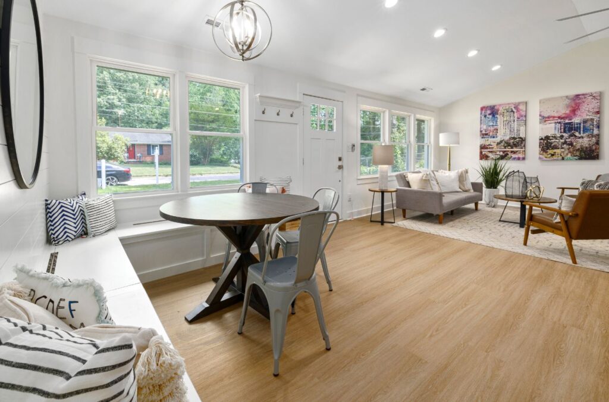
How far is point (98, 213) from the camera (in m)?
2.83
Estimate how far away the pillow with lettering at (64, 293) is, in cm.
90.4
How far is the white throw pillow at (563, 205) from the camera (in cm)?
332.0
